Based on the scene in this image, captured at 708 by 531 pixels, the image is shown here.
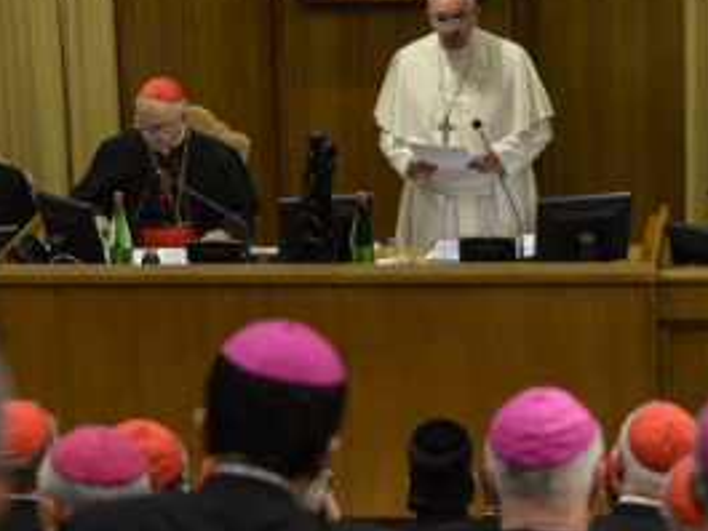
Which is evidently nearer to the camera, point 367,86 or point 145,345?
point 145,345

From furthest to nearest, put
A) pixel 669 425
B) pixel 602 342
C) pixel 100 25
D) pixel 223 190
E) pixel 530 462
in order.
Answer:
pixel 100 25 > pixel 223 190 > pixel 602 342 > pixel 669 425 > pixel 530 462

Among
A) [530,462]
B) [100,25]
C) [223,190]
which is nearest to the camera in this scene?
[530,462]

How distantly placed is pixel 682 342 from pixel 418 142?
5.35m

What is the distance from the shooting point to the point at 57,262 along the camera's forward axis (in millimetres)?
13185

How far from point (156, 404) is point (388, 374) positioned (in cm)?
72

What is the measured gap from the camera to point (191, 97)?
20.0 m

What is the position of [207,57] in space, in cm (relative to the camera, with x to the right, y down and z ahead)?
(-72, -102, 1988)

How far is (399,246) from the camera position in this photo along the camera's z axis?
640 inches

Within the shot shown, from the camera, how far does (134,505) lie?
240 inches

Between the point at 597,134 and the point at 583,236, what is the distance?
7006 mm

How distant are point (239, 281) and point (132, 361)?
1.37ft

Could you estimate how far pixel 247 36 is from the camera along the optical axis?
19.8 meters

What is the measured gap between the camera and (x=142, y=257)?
14.3 meters

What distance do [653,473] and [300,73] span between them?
11.6 m

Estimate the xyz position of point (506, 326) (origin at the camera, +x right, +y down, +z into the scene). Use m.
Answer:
(0.45, 0.18, 12.05)

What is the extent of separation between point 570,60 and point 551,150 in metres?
0.46

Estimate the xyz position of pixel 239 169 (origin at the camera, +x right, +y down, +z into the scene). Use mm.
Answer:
(-478, -400, 16902)

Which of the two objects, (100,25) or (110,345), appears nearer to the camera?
(110,345)

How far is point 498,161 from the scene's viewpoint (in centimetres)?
1653

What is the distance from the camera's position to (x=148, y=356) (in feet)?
40.5

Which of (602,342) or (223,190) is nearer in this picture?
(602,342)

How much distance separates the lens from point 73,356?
12.4m
